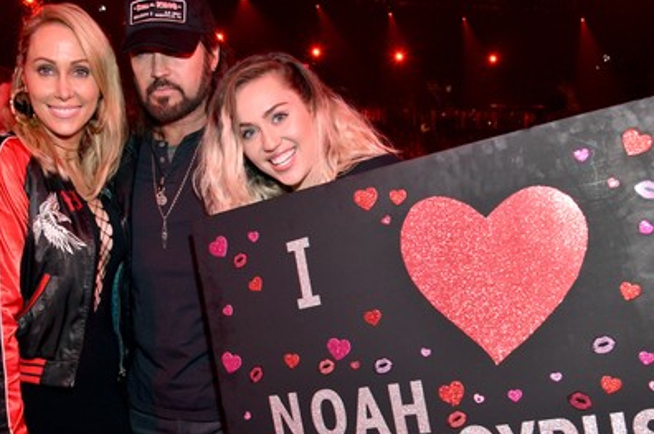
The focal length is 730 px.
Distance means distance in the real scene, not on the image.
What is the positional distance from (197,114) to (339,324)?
3.50 ft

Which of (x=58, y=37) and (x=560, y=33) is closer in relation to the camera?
(x=58, y=37)

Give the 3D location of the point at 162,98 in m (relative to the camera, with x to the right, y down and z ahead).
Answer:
(-0.51, -0.37, 2.27)

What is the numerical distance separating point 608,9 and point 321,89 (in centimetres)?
2118

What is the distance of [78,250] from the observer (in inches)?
73.7

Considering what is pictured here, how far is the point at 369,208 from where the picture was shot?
58.9 inches

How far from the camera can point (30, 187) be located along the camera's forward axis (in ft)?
6.12

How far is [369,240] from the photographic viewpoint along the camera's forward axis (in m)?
1.50

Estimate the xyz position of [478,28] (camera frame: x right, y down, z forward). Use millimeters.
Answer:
(4317, -5372, 21448)

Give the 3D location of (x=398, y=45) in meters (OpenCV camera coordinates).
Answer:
(1.97, -4.71, 20.51)

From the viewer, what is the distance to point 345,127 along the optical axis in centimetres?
199

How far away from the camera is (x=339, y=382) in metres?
1.51

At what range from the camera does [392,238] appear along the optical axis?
4.87 ft

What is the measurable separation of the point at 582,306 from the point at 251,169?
1.08m

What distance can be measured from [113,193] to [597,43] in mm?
21511

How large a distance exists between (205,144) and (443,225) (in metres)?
0.89

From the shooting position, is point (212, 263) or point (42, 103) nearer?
point (212, 263)

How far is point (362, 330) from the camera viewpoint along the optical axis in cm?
150

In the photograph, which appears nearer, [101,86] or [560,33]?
[101,86]

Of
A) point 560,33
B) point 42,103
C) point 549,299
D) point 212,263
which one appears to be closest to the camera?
point 549,299

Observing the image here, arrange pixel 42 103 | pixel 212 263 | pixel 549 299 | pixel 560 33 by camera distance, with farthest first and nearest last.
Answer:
1. pixel 560 33
2. pixel 42 103
3. pixel 212 263
4. pixel 549 299

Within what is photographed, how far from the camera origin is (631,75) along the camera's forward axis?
69.0ft

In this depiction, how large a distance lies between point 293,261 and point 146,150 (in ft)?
3.05
